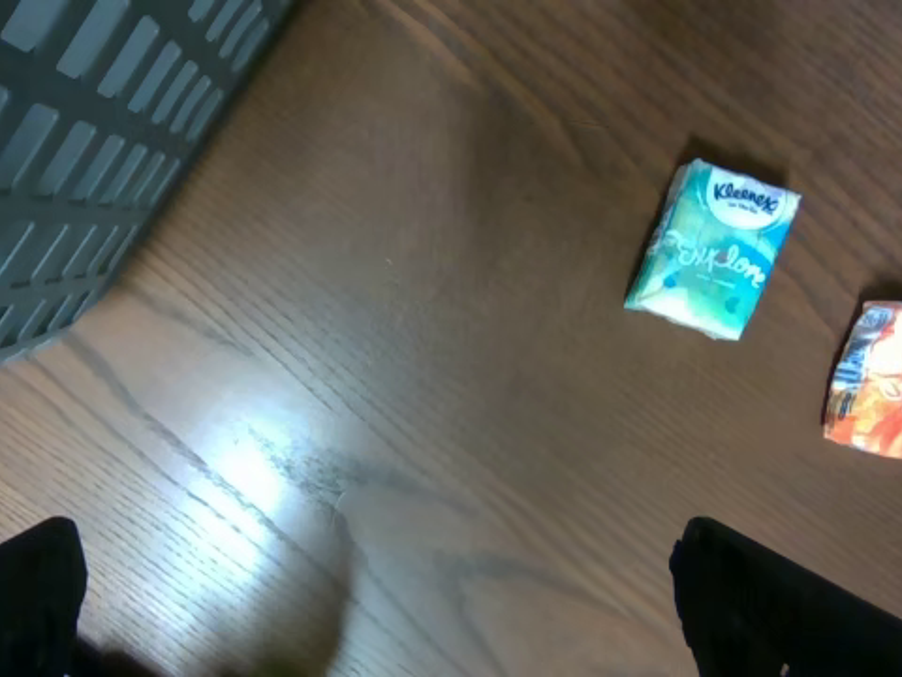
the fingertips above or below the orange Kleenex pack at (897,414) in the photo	Below
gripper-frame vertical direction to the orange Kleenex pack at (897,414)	Down
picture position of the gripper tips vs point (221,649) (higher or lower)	Higher
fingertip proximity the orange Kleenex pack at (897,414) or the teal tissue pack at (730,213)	The teal tissue pack
